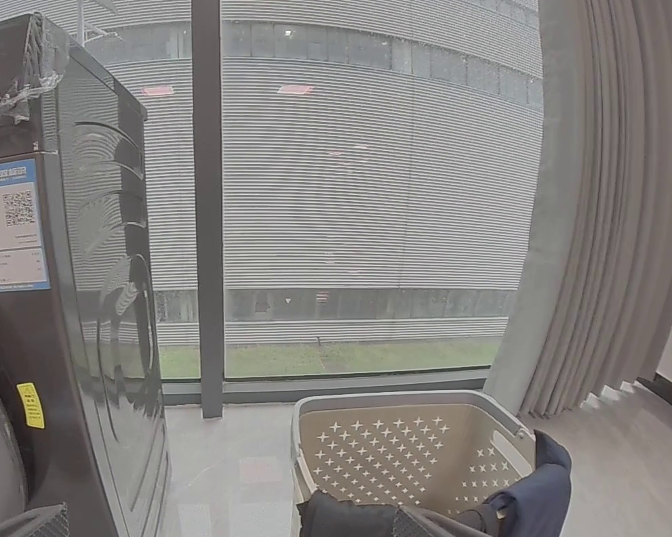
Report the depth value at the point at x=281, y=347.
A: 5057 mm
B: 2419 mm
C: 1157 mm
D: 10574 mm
C
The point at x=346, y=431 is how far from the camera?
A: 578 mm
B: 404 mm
A
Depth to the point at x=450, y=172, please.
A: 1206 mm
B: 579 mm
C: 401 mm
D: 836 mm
A
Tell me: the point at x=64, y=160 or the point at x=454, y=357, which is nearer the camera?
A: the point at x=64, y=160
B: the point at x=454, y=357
A
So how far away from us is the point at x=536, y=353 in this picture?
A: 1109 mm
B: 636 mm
A
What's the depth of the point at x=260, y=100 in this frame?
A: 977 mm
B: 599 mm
A
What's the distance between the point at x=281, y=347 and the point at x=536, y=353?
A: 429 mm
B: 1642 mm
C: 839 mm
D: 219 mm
C
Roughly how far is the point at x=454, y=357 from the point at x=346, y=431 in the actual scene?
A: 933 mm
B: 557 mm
A
